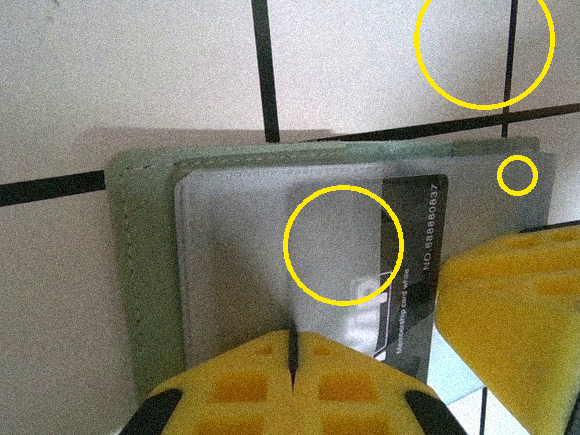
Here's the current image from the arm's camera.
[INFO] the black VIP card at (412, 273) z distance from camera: 110 millimeters.
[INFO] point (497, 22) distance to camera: 122 millimeters.
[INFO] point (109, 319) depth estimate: 79 millimeters.
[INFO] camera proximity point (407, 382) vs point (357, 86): Point (407, 382).
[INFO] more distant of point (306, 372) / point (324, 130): Point (324, 130).
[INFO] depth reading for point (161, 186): 77 millimeters.
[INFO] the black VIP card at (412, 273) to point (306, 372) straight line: 54 millimeters.
